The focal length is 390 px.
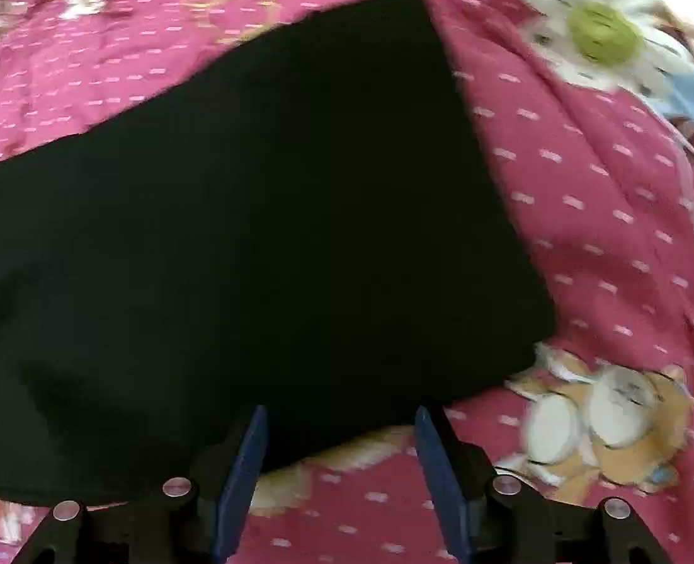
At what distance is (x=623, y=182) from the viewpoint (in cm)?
12.3

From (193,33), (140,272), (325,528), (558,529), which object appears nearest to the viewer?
(558,529)

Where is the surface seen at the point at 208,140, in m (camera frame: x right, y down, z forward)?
(-0.061, -0.064, 0.158)

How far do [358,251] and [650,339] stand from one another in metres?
0.122

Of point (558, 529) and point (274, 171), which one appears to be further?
point (274, 171)

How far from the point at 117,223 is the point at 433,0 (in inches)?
8.10

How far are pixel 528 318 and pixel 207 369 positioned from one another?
0.119 metres

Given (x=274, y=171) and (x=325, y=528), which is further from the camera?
(x=274, y=171)

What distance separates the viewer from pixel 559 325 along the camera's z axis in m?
0.141

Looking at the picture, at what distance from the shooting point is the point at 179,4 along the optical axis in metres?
0.205

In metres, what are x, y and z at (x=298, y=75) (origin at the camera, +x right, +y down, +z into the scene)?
(-0.020, -0.088, 0.148)

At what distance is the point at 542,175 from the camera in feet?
0.438

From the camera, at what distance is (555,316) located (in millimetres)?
129

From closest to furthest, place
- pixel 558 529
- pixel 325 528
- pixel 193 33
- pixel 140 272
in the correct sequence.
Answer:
pixel 558 529 < pixel 325 528 < pixel 140 272 < pixel 193 33

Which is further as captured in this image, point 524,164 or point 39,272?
point 39,272

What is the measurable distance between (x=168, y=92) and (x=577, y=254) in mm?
206

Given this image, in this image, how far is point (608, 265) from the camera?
12.8 centimetres

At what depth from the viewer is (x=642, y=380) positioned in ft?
0.374

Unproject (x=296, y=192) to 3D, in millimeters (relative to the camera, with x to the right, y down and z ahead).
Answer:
(-19, -34, 144)

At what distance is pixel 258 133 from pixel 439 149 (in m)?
0.074

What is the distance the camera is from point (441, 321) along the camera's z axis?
13.0 centimetres

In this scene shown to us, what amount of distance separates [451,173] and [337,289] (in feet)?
0.199

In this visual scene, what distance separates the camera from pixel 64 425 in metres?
0.136
